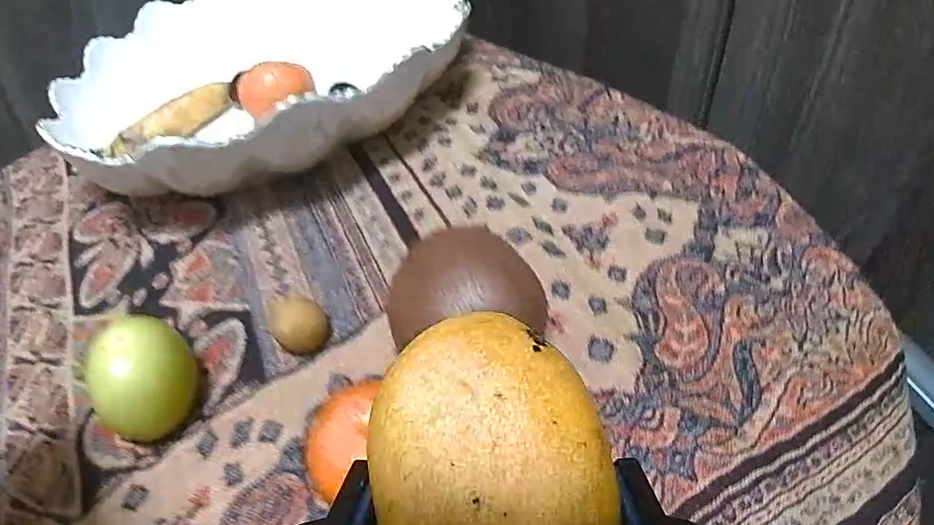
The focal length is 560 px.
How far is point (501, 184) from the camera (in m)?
0.278
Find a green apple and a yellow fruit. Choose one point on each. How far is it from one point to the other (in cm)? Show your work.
Green apple: at (141, 370), depth ≈ 17.6 cm
Yellow fruit: at (493, 484), depth ≈ 9.3 cm
Difference in the image plane ≈ 12.9 cm
Depth difference = 17.6 − 9.3 = 8.3 cm
Total distance = √(difference in the image plane² + depth difference²) = √(12.9² + 8.3²) = 15.3 cm
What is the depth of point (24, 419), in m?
0.194
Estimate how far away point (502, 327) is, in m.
0.111
